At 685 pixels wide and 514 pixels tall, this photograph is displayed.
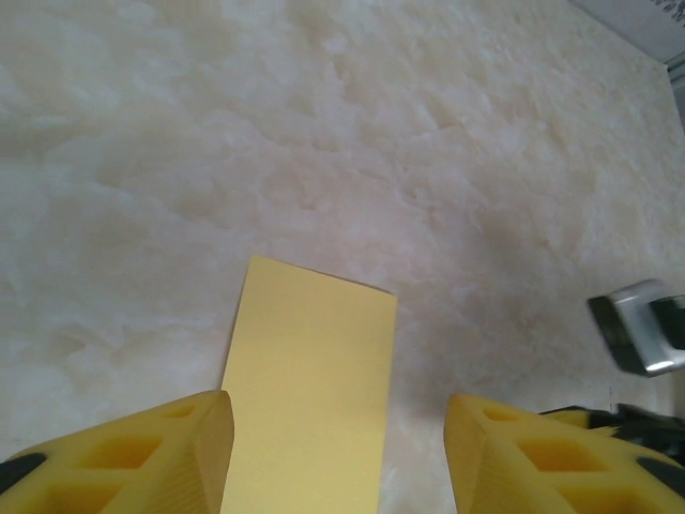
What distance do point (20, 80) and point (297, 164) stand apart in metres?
0.145

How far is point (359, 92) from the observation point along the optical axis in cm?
30.7

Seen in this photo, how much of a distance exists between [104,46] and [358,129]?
160 millimetres

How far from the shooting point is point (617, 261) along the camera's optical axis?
0.432 m

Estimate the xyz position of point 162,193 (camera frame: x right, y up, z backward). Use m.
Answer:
(-0.091, 0.035, -0.219)

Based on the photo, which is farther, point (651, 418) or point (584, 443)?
point (651, 418)

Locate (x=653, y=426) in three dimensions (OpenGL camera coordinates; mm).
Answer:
(136, -71, -178)

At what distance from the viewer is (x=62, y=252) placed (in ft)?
0.624

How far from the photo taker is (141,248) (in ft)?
0.680

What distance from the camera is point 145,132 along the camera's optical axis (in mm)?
223

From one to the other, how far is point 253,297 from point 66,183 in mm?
105

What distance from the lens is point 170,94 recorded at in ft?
0.770

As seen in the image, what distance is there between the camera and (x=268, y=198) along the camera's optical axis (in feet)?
0.817

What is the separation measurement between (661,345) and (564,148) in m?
0.310

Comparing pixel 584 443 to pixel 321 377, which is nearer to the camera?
pixel 584 443

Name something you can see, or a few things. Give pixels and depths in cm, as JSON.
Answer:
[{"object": "folded yellow paper", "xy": [311, 386], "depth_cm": 23.4}, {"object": "table", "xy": [320, 129], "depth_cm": 28.1}]

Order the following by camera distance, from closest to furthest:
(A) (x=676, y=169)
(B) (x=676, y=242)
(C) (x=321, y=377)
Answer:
(C) (x=321, y=377) < (B) (x=676, y=242) < (A) (x=676, y=169)

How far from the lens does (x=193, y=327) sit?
8.29 inches
